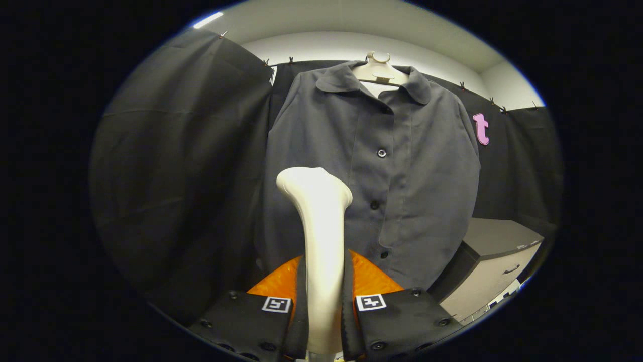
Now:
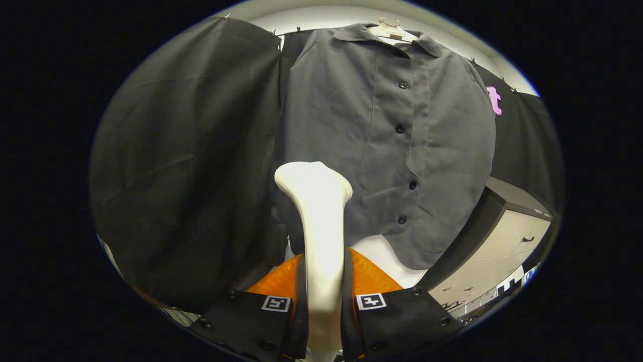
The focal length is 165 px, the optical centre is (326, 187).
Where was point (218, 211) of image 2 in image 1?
[205, 251]
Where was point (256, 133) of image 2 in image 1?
[244, 177]
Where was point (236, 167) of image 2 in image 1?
[223, 210]
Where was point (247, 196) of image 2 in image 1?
[233, 237]
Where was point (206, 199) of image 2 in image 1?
[194, 239]
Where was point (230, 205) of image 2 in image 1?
[217, 246]
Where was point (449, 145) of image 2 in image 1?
[425, 214]
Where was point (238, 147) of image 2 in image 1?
[225, 190]
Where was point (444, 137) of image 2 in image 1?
[420, 206]
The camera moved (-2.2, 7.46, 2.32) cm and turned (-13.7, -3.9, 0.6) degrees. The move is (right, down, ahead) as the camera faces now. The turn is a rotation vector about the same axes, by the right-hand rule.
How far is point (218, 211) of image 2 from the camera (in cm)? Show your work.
Same point in image 1: (205, 251)
Lens distortion: too large to triangulate
Depth by eye ≈ 67.2 cm
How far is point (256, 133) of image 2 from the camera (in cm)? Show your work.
Same point in image 1: (244, 177)
Lens distortion: too large to triangulate
Depth by eye ≈ 76.6 cm
